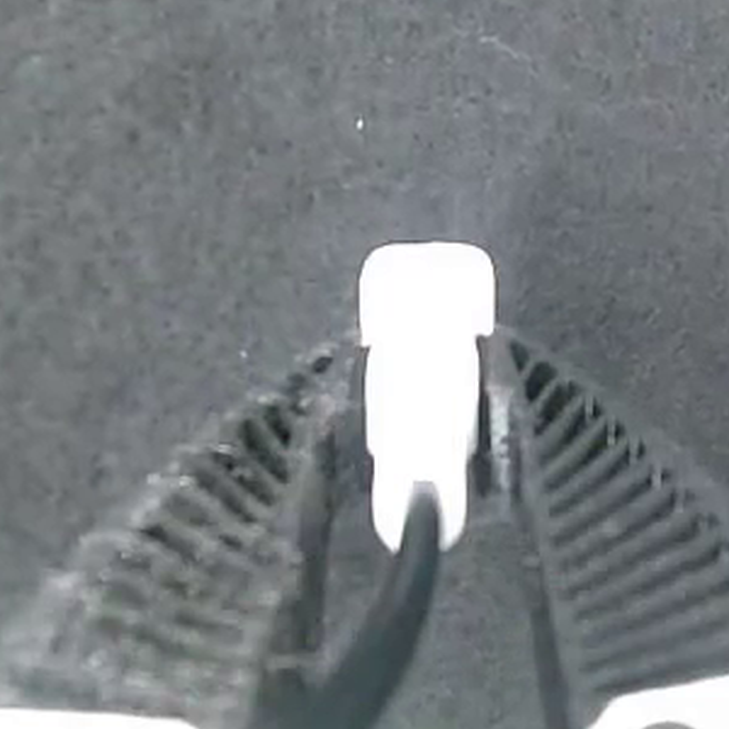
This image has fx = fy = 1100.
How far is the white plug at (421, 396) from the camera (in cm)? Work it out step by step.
Physical size ≈ 1.2 cm
Endpoints: (365, 396), (477, 396)
Size in the image = 477 - 365 = 112 px
Depth = focal length · physical size / size in the image = 1100 · 1.2 / 112 = 11.8 cm
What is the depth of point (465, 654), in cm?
16.1
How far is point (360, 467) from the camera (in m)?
0.12
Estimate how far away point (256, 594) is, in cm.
8.8
